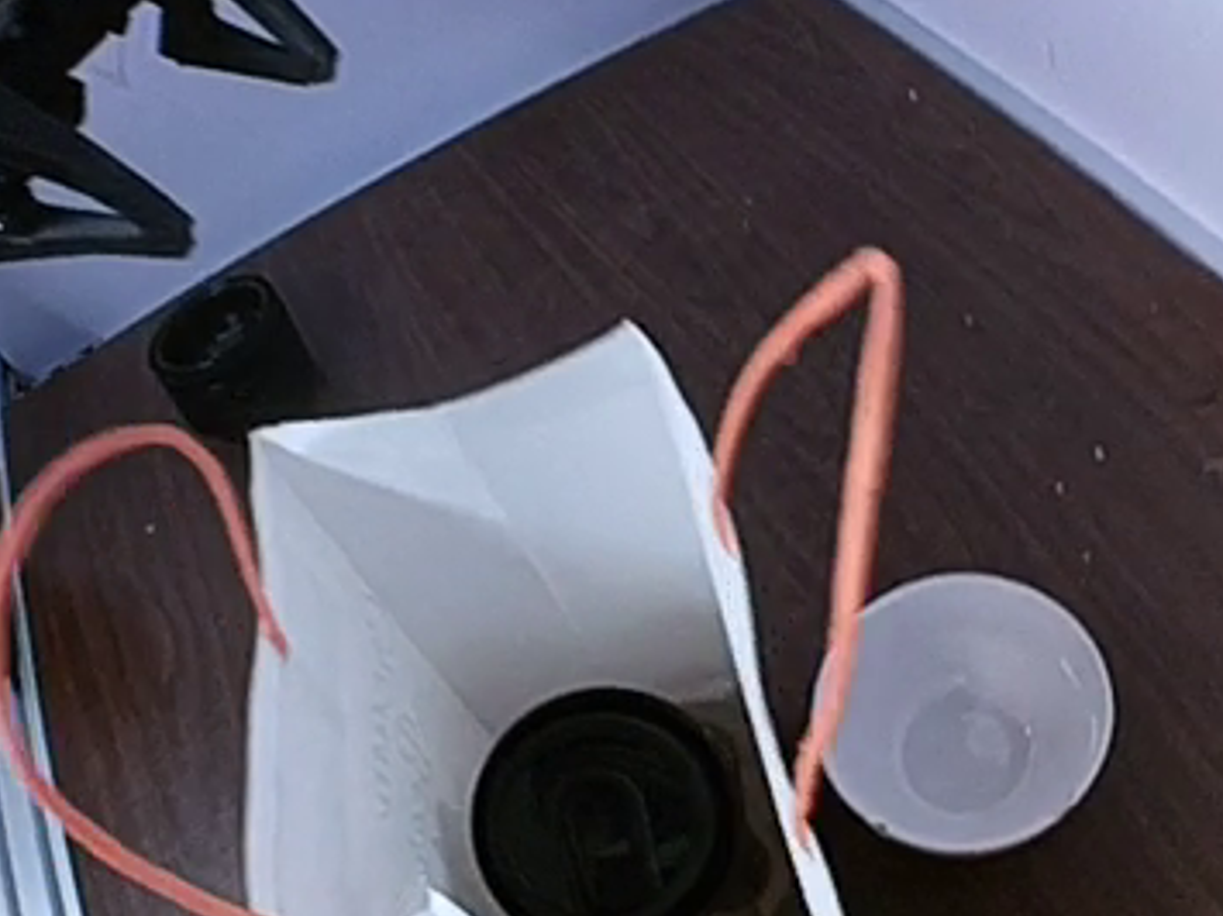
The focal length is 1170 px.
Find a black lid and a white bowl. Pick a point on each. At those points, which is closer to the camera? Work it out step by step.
Black lid: at (604, 793), depth ~ 35.4 cm
White bowl: at (980, 714), depth ~ 47.8 cm
Comparison: 35.4 < 47.8
Answer: black lid
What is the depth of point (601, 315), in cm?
68.9
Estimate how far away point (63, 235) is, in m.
0.316
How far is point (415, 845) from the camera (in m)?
0.322
